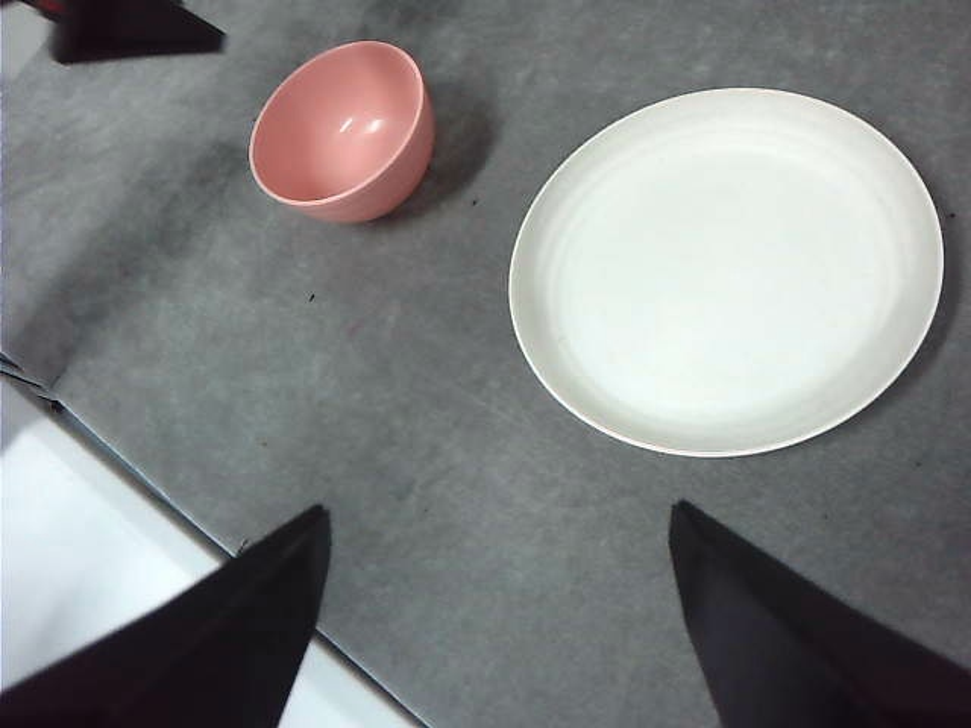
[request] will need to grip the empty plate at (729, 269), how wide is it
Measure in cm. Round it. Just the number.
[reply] 20
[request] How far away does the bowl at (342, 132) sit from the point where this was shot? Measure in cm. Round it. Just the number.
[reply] 47
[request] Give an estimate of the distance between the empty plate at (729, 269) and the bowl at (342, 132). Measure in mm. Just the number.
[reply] 278
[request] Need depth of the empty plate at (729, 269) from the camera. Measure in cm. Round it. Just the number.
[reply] 35
